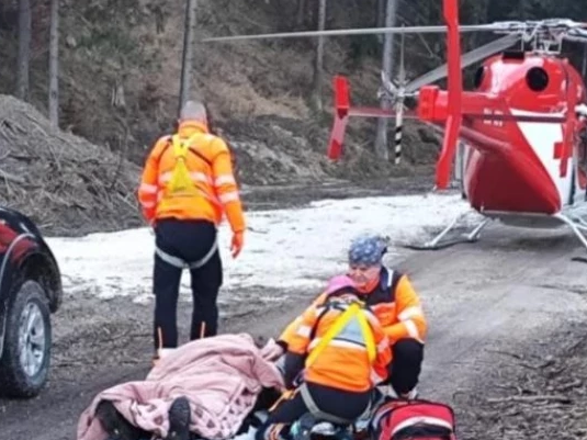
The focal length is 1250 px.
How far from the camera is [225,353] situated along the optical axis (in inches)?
297

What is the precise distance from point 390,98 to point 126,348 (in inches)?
253

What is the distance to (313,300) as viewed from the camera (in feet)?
42.2

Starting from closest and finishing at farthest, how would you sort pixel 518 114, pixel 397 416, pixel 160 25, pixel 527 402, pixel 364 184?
pixel 397 416, pixel 527 402, pixel 518 114, pixel 364 184, pixel 160 25

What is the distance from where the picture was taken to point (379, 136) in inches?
1508

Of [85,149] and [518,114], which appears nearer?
[518,114]

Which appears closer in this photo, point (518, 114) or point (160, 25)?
point (518, 114)

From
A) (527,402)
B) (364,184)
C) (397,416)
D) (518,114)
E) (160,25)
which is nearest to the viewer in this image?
(397,416)

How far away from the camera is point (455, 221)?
1805 centimetres

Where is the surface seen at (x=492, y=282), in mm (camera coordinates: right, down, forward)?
(2273, 716, 14289)

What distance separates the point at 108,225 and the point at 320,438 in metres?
12.4

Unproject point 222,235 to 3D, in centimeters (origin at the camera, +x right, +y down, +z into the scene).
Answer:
(-98, 21, 1710)

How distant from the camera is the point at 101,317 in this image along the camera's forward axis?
1163 cm

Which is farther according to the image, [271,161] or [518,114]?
[271,161]

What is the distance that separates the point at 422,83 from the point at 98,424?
9.85 meters

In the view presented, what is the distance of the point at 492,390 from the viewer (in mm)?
8831

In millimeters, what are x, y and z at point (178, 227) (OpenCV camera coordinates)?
(-836, 56, 9042)

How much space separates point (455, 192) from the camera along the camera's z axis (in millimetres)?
25506

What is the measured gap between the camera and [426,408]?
683cm

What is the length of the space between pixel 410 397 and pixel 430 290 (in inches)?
252

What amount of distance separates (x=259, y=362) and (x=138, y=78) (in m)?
29.3

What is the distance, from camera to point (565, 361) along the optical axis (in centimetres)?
995

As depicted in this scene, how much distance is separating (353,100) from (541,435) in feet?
120
